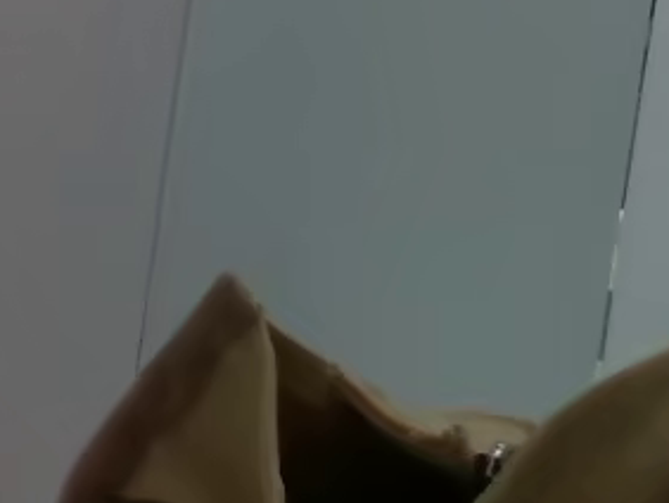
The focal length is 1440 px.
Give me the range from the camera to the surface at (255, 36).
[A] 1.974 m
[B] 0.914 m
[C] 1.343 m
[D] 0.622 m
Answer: D
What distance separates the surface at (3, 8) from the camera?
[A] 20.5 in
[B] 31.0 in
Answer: A
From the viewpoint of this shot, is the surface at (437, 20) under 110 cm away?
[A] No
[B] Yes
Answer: B
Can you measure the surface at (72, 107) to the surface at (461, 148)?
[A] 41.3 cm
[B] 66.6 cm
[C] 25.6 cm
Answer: C
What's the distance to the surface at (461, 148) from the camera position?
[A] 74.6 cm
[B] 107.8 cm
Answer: A
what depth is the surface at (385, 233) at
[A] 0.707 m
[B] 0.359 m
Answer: A
